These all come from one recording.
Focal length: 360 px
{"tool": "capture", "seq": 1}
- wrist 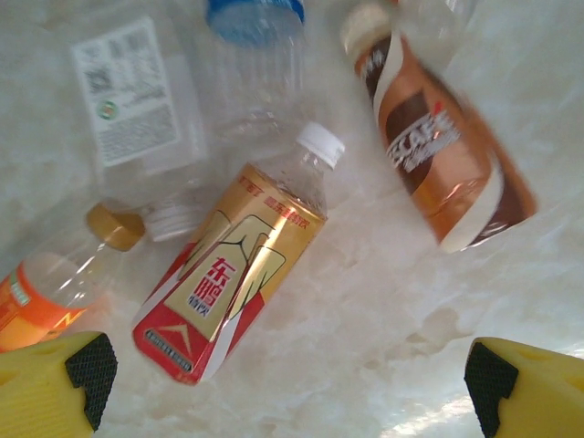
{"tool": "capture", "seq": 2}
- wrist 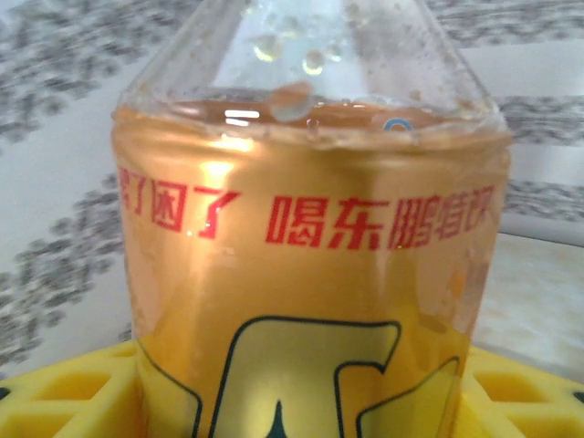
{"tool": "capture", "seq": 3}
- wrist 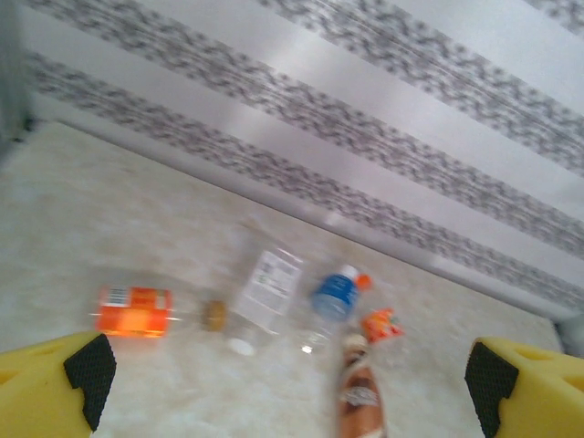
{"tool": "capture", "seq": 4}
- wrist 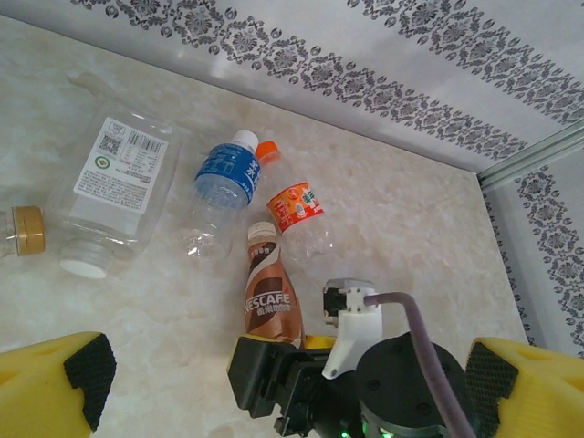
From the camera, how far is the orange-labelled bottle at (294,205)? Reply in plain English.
The depth is 0.412 meters.
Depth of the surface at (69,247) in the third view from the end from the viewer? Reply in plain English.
Somewhere near 0.313 meters.
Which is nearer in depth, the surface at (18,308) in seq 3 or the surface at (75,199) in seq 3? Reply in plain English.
That's the surface at (18,308) in seq 3.
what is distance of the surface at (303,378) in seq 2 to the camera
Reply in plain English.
0.040 meters.
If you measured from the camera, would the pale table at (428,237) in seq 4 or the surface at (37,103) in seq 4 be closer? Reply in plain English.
The surface at (37,103) in seq 4 is nearer.
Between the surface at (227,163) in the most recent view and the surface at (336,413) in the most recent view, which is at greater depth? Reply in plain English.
That's the surface at (227,163) in the most recent view.
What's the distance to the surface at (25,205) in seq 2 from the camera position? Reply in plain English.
Close to 0.278 meters.
